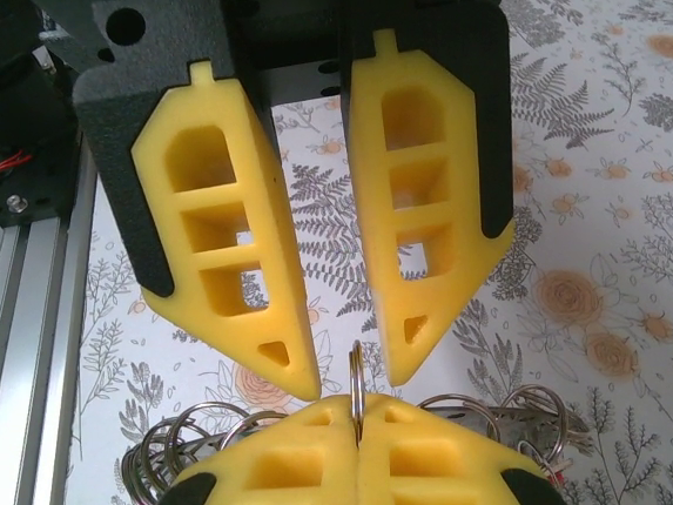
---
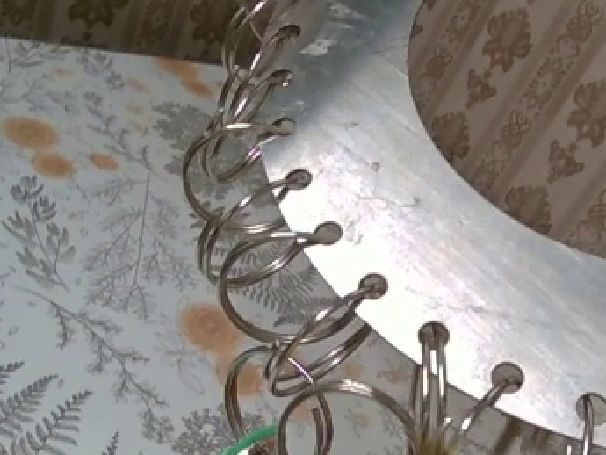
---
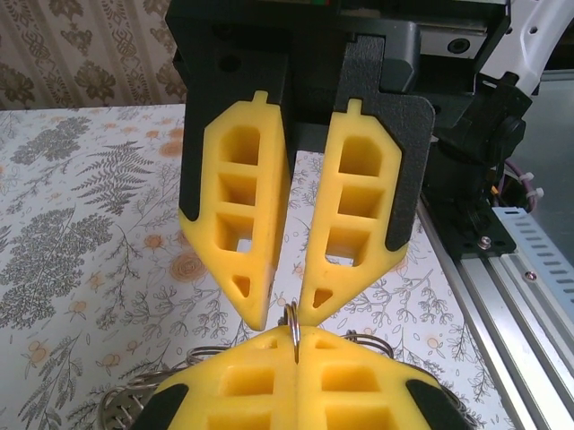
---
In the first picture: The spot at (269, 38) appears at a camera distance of 9.9 cm.
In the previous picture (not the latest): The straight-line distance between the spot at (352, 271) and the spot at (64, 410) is 31.0 cm.
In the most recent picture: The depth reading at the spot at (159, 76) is 61.5 cm.
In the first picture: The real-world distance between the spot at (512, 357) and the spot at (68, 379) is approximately 26.7 cm.
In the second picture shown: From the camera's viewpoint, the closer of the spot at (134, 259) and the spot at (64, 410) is the spot at (64, 410).
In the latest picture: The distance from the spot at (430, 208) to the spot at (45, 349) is 40.4 cm.
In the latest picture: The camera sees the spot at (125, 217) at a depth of 40.4 cm.
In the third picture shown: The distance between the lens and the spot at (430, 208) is 40.2 cm.
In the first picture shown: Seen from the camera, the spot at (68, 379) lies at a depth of 28.1 cm.
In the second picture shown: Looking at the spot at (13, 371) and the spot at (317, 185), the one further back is the spot at (13, 371).
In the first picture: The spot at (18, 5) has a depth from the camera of 31.3 cm.
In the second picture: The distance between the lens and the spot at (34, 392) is 36.9 cm.
